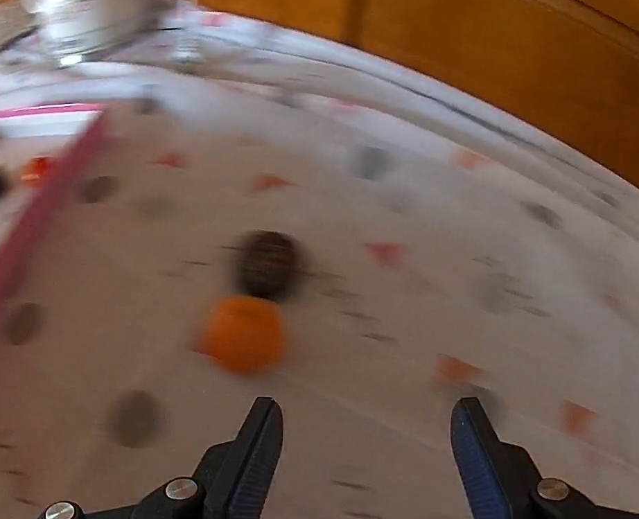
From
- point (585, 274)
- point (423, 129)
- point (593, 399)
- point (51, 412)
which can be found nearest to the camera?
point (51, 412)

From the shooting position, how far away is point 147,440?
7.55 inches

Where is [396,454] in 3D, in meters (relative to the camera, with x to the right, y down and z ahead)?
(0.038, 0.101, 0.201)

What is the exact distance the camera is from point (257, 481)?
0.283 feet

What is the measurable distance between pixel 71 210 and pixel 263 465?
0.893 ft

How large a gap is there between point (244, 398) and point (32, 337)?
0.464ft

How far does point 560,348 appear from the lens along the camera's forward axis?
0.248 metres

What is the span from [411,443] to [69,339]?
20.5cm

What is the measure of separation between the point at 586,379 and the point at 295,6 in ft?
1.559

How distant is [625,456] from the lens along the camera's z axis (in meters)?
0.197

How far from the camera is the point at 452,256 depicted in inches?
11.46

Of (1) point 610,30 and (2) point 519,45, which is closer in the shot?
(1) point 610,30

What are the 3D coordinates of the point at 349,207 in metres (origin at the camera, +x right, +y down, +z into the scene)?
(0.022, -0.038, 0.311)

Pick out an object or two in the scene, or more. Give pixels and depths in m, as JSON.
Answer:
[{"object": "small orange fruit", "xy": [242, 333], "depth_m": 0.207}]

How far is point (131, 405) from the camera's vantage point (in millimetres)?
202

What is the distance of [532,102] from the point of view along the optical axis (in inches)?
14.32

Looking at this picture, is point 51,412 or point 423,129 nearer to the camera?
point 51,412

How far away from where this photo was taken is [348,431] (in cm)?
20.8
